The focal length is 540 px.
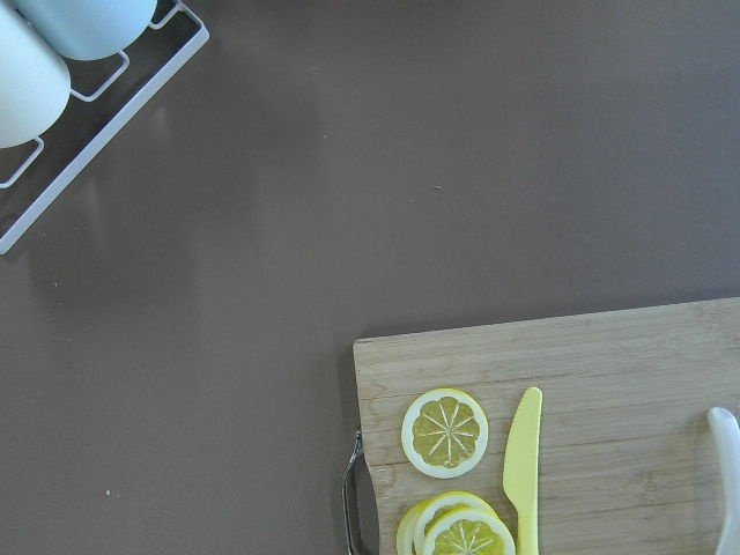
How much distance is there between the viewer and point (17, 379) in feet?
1.270

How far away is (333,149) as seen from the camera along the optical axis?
397 mm

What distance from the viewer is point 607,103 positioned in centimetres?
39.6

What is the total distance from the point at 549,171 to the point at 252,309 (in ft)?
0.781

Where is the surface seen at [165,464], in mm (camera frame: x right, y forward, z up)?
(-145, 381, -130)

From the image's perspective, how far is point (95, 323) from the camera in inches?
15.33

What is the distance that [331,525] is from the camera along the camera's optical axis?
375 millimetres

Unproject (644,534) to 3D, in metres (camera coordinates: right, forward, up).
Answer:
(0.182, 0.356, -0.169)

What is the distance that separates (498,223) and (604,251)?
0.078 m

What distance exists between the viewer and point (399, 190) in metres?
0.394

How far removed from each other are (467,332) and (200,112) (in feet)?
0.830

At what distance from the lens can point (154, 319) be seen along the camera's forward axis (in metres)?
0.389

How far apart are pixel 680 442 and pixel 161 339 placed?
0.366 m

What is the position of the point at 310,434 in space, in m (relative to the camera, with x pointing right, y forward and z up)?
(-0.043, 0.381, -0.109)

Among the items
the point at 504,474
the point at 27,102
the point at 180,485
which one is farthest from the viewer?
the point at 180,485

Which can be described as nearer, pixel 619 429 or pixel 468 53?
pixel 619 429

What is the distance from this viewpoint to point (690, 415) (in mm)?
362

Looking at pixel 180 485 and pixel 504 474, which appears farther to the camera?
pixel 180 485

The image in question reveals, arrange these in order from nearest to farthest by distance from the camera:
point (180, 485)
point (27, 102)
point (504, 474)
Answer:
point (27, 102) < point (504, 474) < point (180, 485)

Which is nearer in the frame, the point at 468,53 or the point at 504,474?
the point at 504,474

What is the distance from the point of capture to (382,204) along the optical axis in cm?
39.3

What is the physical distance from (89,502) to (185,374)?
112 millimetres

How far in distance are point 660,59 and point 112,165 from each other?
1.358 ft
